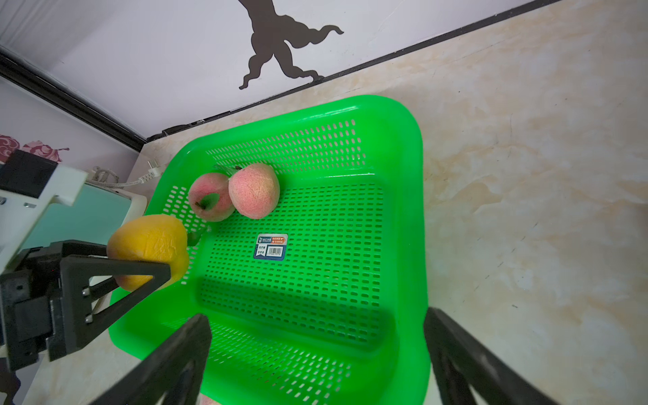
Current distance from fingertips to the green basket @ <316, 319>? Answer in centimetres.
19cm

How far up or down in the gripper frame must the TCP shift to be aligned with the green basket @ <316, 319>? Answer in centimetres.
down 15cm

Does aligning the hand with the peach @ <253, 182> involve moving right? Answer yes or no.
no

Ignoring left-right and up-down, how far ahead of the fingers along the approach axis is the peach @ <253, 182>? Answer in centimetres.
22cm

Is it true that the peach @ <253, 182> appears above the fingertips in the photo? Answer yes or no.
yes

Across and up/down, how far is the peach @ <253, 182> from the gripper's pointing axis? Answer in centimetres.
left 9cm / down 3cm

